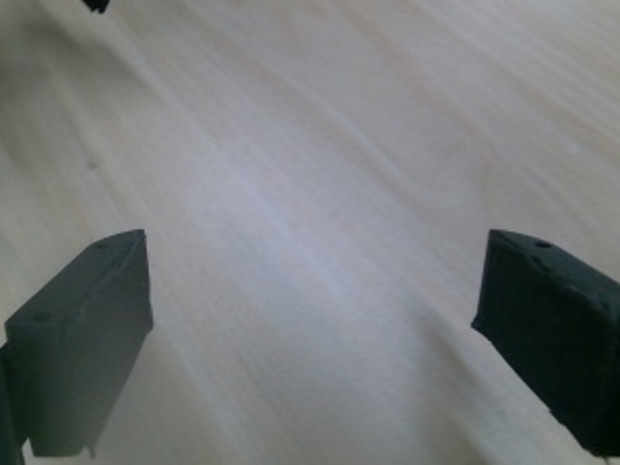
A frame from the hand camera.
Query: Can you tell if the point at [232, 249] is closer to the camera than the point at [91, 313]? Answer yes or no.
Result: no
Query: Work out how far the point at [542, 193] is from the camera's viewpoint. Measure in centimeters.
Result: 14.6
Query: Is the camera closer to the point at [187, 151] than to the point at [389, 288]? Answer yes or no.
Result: no
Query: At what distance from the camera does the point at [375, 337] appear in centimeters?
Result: 12.6
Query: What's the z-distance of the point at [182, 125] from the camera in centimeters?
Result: 16.1
